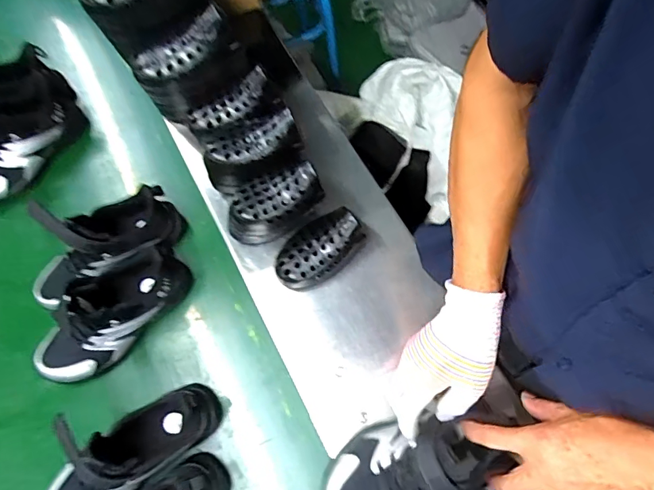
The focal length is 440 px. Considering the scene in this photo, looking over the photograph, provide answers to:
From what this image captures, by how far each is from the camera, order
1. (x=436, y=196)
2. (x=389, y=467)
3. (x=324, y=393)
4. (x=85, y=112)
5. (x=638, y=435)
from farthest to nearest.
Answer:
1. (x=436, y=196)
2. (x=85, y=112)
3. (x=324, y=393)
4. (x=389, y=467)
5. (x=638, y=435)

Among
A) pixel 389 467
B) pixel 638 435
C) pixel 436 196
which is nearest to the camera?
pixel 638 435

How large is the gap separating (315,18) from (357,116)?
0.842 ft

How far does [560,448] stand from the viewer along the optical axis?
384 millimetres

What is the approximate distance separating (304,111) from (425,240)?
0.29 meters

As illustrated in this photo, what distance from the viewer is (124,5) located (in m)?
0.55

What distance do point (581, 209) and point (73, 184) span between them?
72.2 centimetres

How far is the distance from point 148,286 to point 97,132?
0.34m

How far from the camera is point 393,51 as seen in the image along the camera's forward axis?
161.3cm

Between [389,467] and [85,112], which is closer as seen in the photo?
[389,467]

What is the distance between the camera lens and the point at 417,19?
1405 mm

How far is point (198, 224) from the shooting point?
0.65m

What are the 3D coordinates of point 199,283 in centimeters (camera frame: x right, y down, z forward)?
(-18.1, 5.5, 61.6)

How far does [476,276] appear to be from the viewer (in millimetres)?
412

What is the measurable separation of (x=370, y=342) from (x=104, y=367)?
0.35 metres

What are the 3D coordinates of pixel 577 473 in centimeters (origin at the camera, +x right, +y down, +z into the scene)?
(21.5, 19.6, 37.4)

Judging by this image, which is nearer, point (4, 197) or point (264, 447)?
point (264, 447)

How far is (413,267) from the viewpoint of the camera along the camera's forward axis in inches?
23.68

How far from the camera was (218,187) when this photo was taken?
0.62m

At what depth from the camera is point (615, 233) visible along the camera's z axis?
0.810 ft

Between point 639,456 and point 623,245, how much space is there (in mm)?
218

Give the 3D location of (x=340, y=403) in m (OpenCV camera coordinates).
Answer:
(0.016, 0.197, 0.540)
